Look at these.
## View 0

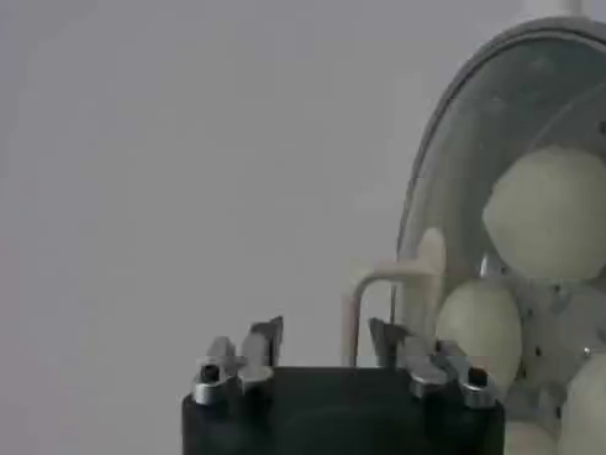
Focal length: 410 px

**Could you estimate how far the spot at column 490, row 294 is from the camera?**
29.3 centimetres

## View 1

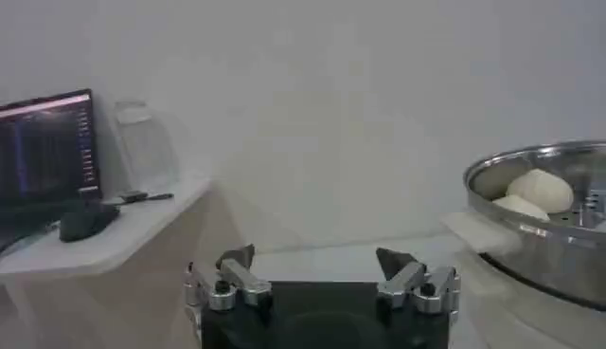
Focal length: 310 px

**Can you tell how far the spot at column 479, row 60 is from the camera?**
60.8 centimetres

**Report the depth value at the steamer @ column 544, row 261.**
28.3 centimetres

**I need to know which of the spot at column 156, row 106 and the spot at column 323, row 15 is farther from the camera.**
the spot at column 156, row 106

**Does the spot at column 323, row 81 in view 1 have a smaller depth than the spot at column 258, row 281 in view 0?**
no

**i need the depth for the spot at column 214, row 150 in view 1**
72.7 centimetres

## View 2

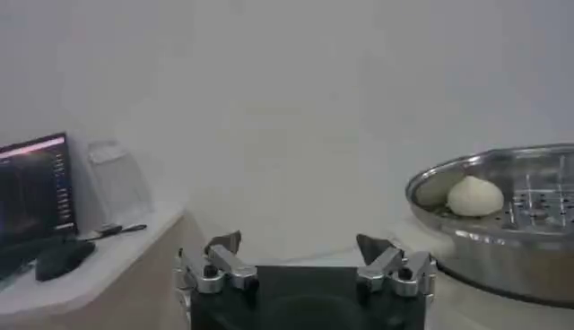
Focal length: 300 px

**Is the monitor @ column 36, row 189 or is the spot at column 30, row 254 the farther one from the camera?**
the monitor @ column 36, row 189

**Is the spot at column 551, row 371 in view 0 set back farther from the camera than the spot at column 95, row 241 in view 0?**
no

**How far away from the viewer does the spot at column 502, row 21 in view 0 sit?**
45.5 centimetres

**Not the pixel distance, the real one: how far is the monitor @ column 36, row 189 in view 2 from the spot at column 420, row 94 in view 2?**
95.0 centimetres

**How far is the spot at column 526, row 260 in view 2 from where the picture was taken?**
26.5 centimetres

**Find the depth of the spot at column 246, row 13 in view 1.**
63.8 centimetres

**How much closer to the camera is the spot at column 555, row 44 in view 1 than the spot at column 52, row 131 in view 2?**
16.0 centimetres

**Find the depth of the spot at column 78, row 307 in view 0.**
50.3 centimetres

